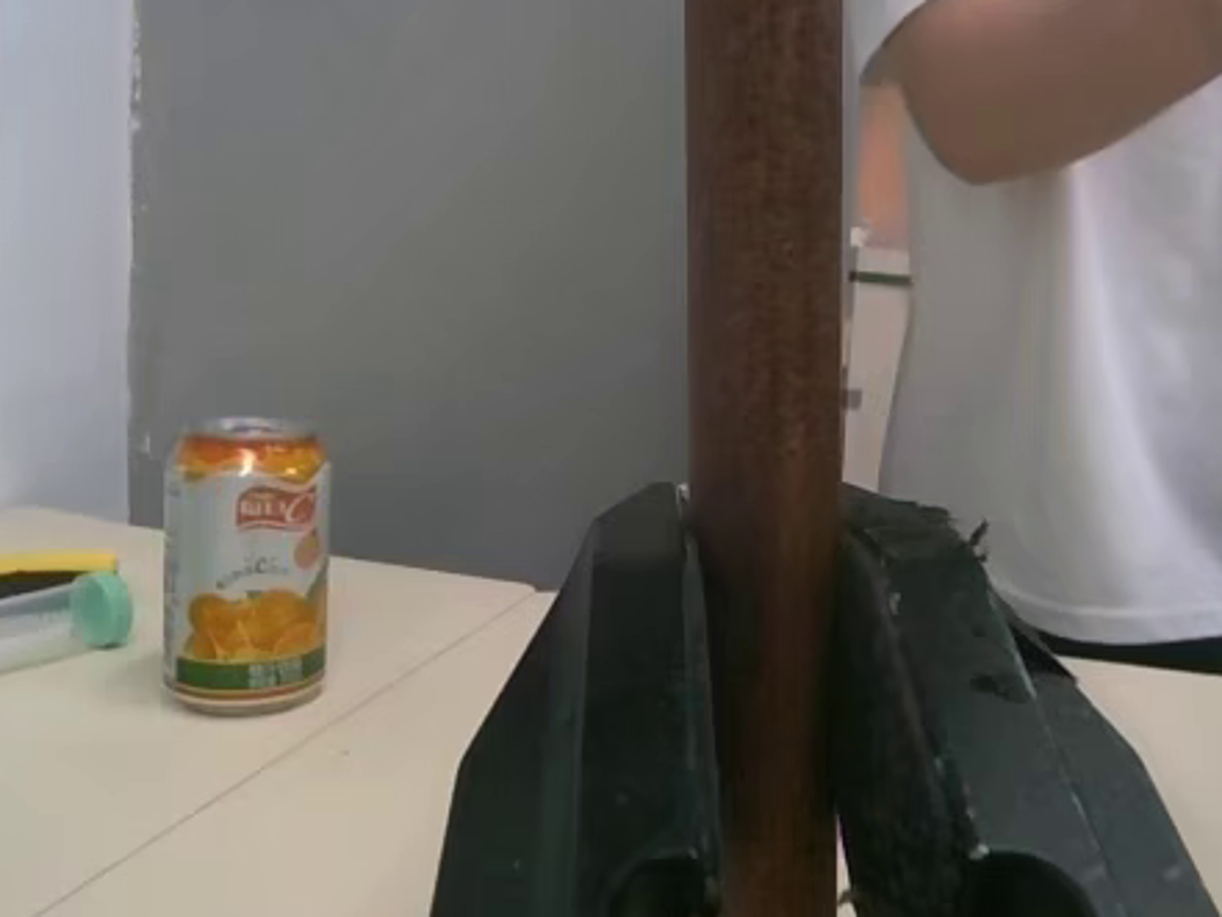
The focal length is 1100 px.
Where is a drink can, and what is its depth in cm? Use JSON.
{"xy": [250, 483], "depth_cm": 41.5}
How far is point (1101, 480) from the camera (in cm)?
62.9
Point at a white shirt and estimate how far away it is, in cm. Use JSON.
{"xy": [1162, 386], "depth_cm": 62.5}
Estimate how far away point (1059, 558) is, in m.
0.651
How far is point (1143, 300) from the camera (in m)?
0.615
